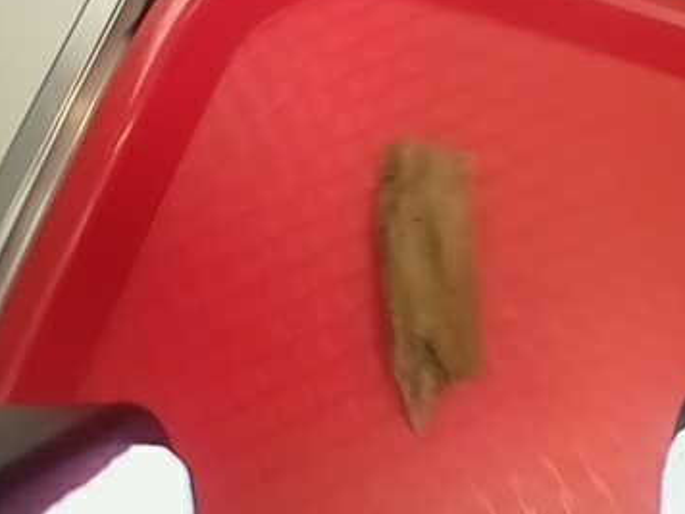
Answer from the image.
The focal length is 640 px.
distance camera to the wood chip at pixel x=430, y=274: 15.5 cm.
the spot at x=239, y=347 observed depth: 16.0 cm.
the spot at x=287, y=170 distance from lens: 16.8 cm.
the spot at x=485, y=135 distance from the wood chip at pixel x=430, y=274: 4.2 cm.
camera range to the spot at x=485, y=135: 16.6 cm.
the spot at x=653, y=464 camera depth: 14.8 cm.
